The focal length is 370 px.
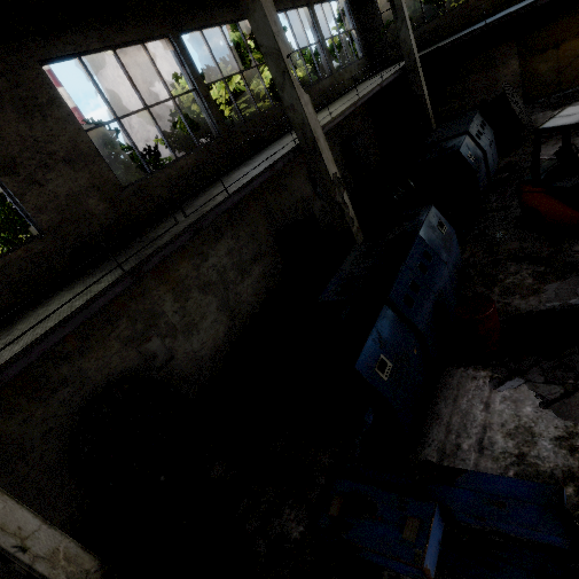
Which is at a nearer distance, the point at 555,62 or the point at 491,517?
the point at 491,517

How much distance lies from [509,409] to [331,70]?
614 inches

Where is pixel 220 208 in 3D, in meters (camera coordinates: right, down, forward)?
(-1.34, -1.58, 7.28)

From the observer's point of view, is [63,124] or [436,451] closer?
[436,451]

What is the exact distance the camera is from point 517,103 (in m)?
13.7

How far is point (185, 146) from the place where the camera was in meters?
22.5

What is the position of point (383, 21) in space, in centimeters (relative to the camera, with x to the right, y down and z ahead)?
(462, -1309, 1852)

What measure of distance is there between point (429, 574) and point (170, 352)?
7.15 metres

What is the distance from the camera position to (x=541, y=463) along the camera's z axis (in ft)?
15.1

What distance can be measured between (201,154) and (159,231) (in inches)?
145

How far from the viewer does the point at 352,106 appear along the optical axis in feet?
39.7

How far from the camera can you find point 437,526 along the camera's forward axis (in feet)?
10.2

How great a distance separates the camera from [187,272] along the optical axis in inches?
370

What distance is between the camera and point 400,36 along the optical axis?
1545 centimetres

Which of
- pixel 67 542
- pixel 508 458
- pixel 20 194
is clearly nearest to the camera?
pixel 67 542

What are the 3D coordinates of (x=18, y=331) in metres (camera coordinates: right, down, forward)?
(-3.91, 0.62, 5.35)

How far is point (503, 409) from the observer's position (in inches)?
214

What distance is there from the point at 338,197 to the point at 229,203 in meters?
3.55

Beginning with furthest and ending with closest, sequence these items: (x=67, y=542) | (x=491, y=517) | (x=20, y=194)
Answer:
(x=20, y=194)
(x=67, y=542)
(x=491, y=517)

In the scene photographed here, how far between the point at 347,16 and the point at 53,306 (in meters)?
19.5

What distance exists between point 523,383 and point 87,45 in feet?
34.7

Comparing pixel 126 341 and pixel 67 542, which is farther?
pixel 126 341

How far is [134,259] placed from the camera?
237 inches
